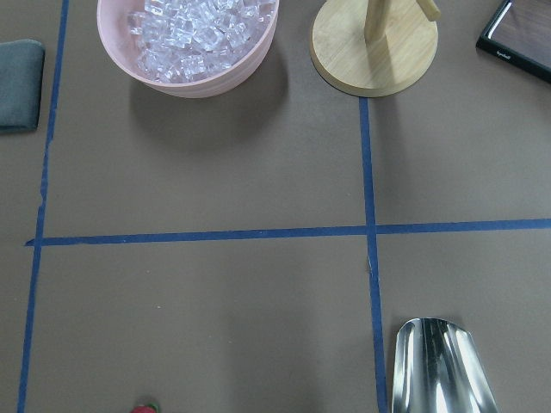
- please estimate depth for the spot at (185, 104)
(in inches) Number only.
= 20
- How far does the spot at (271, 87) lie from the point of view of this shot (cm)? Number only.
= 49
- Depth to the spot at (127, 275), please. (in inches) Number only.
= 18
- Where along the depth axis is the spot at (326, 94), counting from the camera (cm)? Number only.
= 48
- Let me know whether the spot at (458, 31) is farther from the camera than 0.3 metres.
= yes
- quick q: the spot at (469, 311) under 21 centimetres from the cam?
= no
